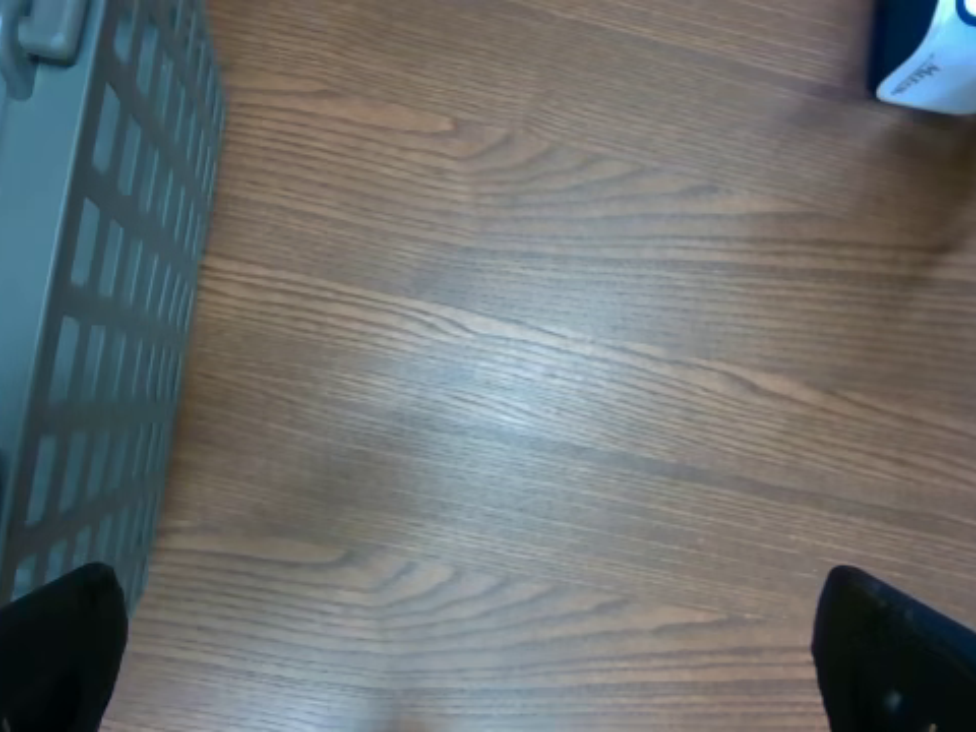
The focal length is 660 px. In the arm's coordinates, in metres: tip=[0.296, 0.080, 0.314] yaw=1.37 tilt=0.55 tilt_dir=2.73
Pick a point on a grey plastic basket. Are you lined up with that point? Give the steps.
Grey plastic basket: pixel (13, 165)
Spot straight below the gripper: (392, 461)
Offset right in the image ≈ -0.107 m
Offset up in the image ≈ 0.091 m
Image right, in the arm's axes = (cos(yaw), sin(yaw)) = (cos(1.37), sin(1.37)) = (0.199, 0.980)
Image up, in the arm's axes = (-sin(yaw), cos(yaw)) = (-0.980, 0.199)
Move = offset right · image right + offset up · image up = -0.107 · (0.199, 0.980) + 0.091 · (-0.980, 0.199) = (-0.110, -0.087) m
New position = tip + move = (0.296, 0.080) + (-0.110, -0.087) = (0.186, -0.007) m
Length of the move = √((-0.110)² + (-0.087)²) = 0.140 m
Lined up (within 0.02 m)? 0.140 ≥ 0.02, so no
